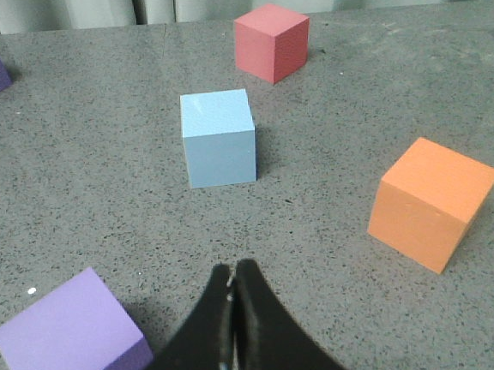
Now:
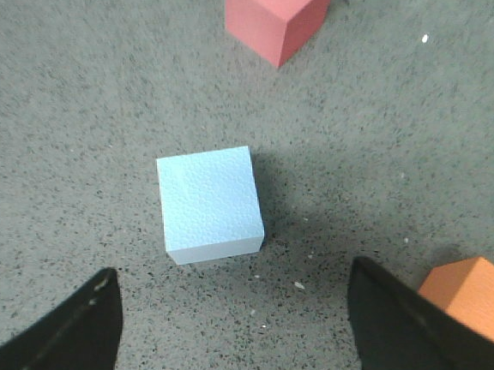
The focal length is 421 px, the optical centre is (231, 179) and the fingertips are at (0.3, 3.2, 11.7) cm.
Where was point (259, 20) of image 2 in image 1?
[257, 45]
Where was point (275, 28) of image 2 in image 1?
[267, 46]
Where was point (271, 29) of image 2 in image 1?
[265, 49]
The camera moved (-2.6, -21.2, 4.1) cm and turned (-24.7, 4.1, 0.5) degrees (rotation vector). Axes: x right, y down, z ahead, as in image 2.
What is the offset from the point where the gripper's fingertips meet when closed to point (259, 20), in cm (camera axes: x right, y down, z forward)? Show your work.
In image 1: (257, 45)
Lens distortion: small
With the camera's turn undone = (257, 45) rotated by (24.7, -4.1, -0.5) degrees = (227, -204)
Parallax in y = -204 - 20 = -224 px
Pixels from centre = -204 - 179 = -383 px
Depth = (focal length × move down - pixels from centre × move ahead) / parallax = (421 × (-21.2) - (-383) × 4.1) / (-224) = (-8925.2 - (-1570.3)) / (-224) = -7354.9 / (-224) = 32.8 cm
Right of the camera = (x - centre x) × depth / focal length = (259 - 231) × 32.8 / 421 = 2.2 cm
Down from the camera = (y - centre y) × depth / focal length = (20 - 179) × 32.8 / 421 = -12.4 cm
From the fingertips = (right, down, depth) - fingertips = (2.2, -12.4, 32.8) - (0.3, 3.2, 11.7) = (1.9, -15.6, 21.1) cm
Would closing now pinch that exact spot? no
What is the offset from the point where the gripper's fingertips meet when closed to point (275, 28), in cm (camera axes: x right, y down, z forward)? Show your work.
In image 1: (267, 46)
Lens distortion: small
With the camera's turn undone = (267, 46) rotated by (24.7, -4.1, -0.5) degrees = (240, -202)
Parallax in y = -202 - 28 = -230 px
Pixels from centre = -202 - 179 = -381 px
Depth = (focal length × move down - pixels from centre × move ahead) / parallax = (421 × (-21.2) - (-381) × 4.1) / (-230) = (-8925.2 - (-1562.1)) / (-230) = -7363.1 / (-230) = 32.0 cm
Right of the camera = (x - centre x) × depth / focal length = (275 - 231) × 32.0 / 421 = 3.3 cm
Down from the camera = (y - centre y) × depth / focal length = (28 - 179) × 32.0 / 421 = -11.5 cm
From the fingertips = (right, down, depth) - fingertips = (3.3, -11.5, 32.0) - (0.3, 3.2, 11.7) = (3.0, -14.7, 20.3) cm
Would closing now pinch that exact spot? no
